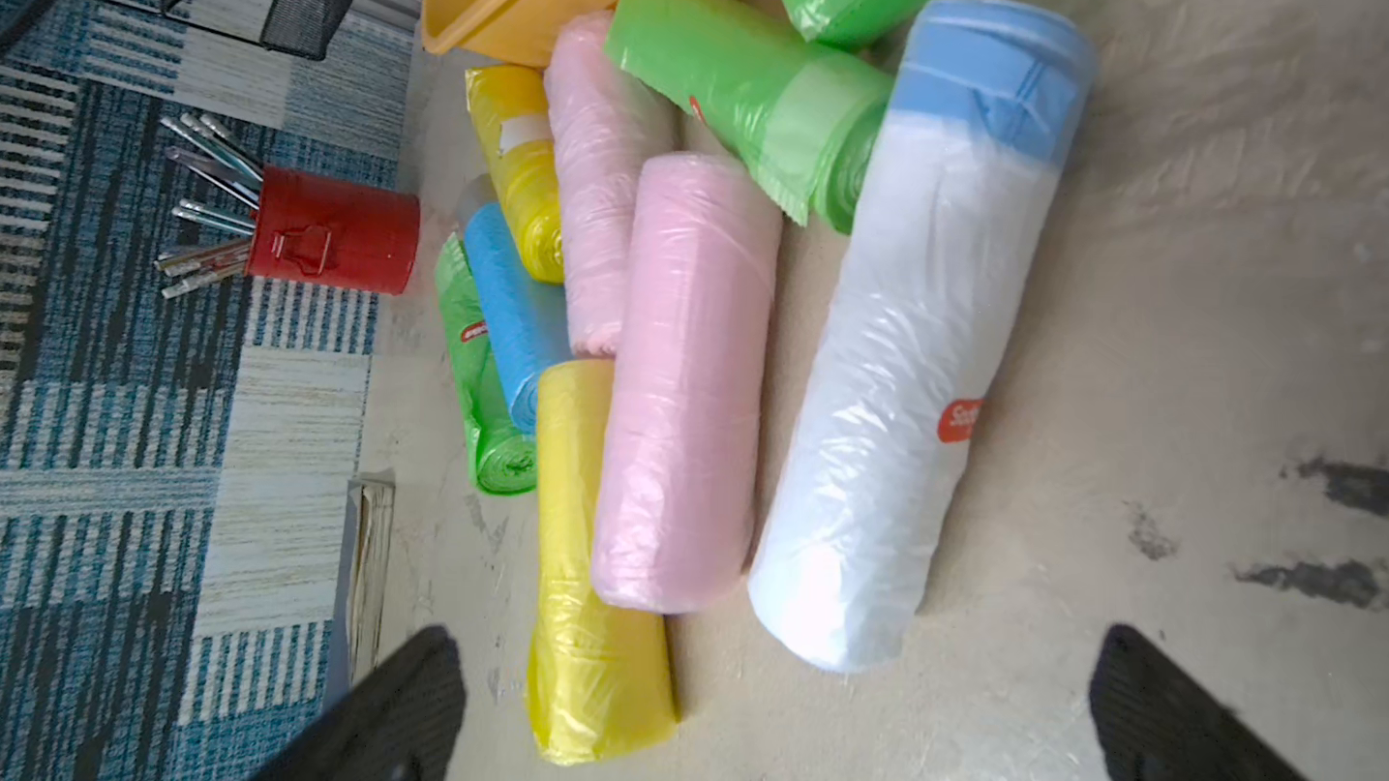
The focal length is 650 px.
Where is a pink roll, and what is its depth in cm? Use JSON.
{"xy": [673, 530], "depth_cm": 20.4}
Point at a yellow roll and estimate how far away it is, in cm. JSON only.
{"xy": [602, 707], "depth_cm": 22.7}
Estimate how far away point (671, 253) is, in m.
0.21
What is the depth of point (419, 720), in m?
0.09
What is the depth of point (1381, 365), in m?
0.12
